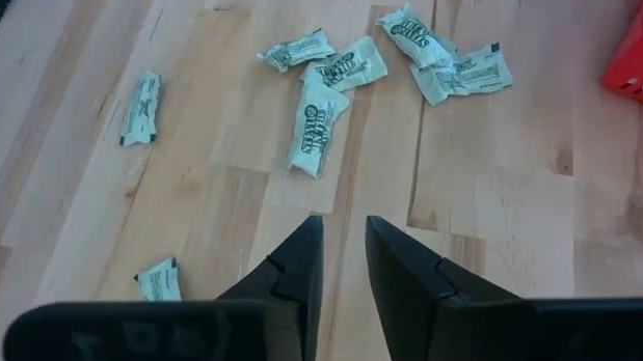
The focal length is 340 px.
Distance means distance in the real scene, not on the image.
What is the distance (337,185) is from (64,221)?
0.184 metres

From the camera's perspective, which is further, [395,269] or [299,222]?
[299,222]

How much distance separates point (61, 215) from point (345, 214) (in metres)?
0.192

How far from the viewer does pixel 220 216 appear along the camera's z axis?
0.692 ft

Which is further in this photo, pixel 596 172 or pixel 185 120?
pixel 185 120

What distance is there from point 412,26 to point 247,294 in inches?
8.34

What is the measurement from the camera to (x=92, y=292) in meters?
0.208

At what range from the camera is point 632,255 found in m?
0.174

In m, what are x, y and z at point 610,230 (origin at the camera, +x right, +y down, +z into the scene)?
(0.153, 0.027, 0.179)

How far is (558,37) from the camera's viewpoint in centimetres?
21.4

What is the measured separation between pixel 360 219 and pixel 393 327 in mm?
120

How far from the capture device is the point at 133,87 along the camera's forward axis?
9.77 inches

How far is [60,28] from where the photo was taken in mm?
276

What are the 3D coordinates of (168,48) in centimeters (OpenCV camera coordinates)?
(-11.6, -10.1, 25.4)

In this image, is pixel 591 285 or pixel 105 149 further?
pixel 105 149

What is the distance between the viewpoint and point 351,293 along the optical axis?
0.616 ft

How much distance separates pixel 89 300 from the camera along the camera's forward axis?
0.206 m

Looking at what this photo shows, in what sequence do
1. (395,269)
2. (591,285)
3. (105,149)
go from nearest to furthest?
1. (395,269)
2. (591,285)
3. (105,149)

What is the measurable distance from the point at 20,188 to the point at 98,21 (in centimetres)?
14.5

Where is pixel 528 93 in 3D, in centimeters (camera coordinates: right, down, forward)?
(12.6, -5.3, 20.6)

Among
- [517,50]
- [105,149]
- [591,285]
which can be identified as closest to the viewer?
[591,285]

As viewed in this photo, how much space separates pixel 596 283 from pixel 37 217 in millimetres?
340

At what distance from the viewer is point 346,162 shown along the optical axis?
0.210 meters
